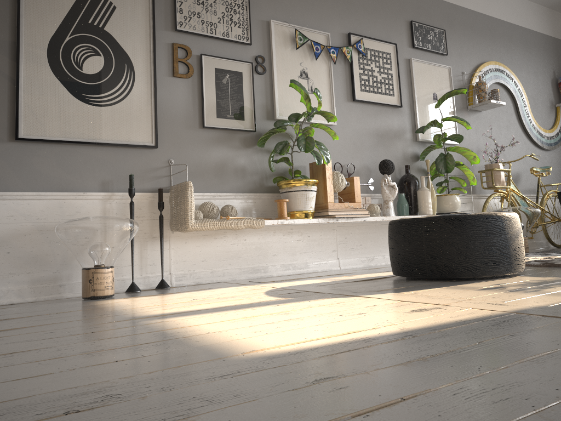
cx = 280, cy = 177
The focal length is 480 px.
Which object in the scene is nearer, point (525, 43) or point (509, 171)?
point (509, 171)

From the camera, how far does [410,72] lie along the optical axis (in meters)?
4.60

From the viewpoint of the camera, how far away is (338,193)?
384 centimetres

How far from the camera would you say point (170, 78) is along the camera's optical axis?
10.7ft

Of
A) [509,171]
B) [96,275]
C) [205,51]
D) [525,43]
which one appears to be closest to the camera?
[96,275]

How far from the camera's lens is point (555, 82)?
19.9 ft

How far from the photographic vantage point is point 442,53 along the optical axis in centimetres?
486

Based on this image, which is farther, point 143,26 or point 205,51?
point 205,51

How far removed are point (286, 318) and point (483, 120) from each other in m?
4.25

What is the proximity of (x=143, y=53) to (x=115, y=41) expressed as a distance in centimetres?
18

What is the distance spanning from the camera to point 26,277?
2654 mm

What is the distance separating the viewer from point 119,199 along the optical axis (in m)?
2.97

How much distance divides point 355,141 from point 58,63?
7.64 ft

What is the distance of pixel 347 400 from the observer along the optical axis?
0.77m

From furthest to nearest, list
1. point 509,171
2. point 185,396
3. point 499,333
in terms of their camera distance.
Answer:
point 509,171
point 499,333
point 185,396

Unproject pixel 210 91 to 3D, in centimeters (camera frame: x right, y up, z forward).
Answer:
(-49, 60, 340)

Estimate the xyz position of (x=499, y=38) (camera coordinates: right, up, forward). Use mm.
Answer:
(2486, 1574, 5505)

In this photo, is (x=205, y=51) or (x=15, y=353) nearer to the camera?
(x=15, y=353)

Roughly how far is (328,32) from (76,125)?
87.7 inches

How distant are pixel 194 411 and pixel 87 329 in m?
0.99

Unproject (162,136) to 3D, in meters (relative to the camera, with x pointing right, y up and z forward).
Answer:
(-0.78, 0.27, 3.19)

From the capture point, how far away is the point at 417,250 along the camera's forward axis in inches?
101

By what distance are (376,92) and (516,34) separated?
2593 millimetres
